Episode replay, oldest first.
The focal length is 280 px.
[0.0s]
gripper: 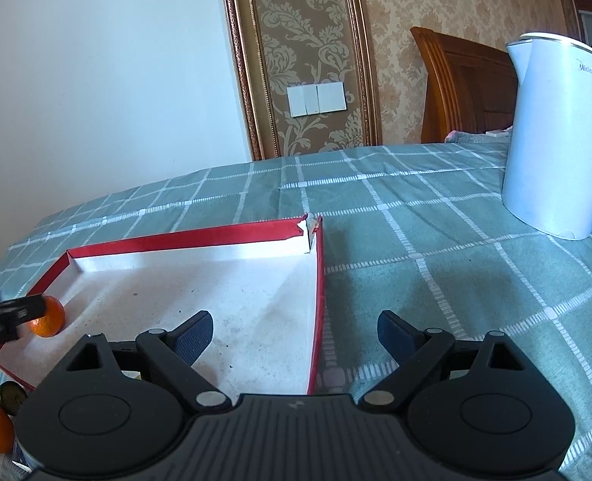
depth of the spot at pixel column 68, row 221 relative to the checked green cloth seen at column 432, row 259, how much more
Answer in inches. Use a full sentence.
Behind the checked green cloth seen at column 432, row 259, at a greater camera distance, sits the spot at pixel column 68, row 221, by 10.1 in.

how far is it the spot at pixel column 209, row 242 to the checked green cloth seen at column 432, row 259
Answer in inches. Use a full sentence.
The distance from the spot at pixel column 209, row 242 to the checked green cloth seen at column 432, row 259 is 8.0 in.

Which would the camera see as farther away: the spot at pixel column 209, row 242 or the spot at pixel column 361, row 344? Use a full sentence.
Comparing how far the spot at pixel column 209, row 242 and the spot at pixel column 361, row 344 are from the camera, the farther is the spot at pixel column 209, row 242.

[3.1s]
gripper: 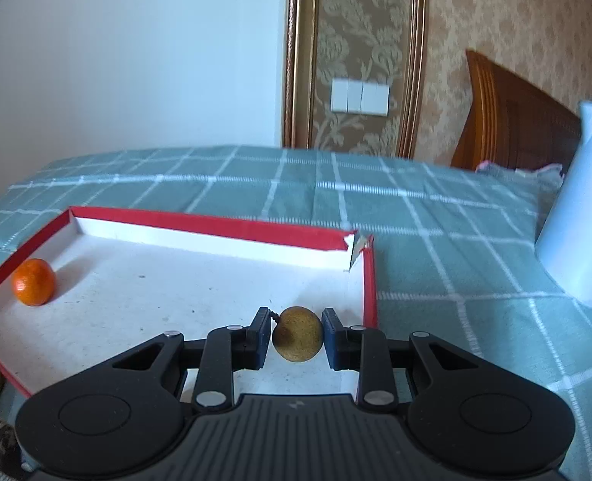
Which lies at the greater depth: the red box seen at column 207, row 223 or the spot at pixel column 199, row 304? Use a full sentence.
In this photo, of the red box seen at column 207, row 223 and the spot at pixel column 199, row 304, the more distant one is the red box seen at column 207, row 223.

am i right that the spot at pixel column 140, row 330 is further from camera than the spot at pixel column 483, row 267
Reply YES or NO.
NO

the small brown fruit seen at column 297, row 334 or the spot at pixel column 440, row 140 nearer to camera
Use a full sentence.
Depth-wise, of the small brown fruit seen at column 297, row 334 and the spot at pixel column 440, row 140, the nearer is the small brown fruit seen at column 297, row 334.

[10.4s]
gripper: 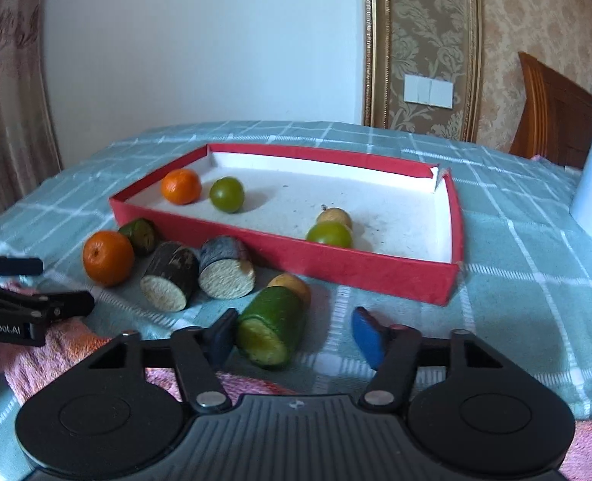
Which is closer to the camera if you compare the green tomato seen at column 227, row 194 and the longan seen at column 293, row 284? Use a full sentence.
Looking at the green tomato seen at column 227, row 194 and the longan seen at column 293, row 284, the camera sits closer to the longan.

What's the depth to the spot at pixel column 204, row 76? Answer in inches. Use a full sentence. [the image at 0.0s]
Seen from the camera, the spot at pixel column 204, row 76 lies at a depth of 27.3 in.

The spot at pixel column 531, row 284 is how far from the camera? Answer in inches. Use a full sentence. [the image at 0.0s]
The camera depth at the spot at pixel column 531, row 284 is 7.1 in.

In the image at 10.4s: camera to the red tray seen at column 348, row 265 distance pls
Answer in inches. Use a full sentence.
Relative to the camera, the red tray seen at column 348, row 265 sits at a depth of 6.8 in.

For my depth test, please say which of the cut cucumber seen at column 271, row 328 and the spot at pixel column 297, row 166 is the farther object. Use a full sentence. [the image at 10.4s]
For the cut cucumber seen at column 271, row 328 versus the spot at pixel column 297, row 166, the deeper object is the spot at pixel column 297, row 166.

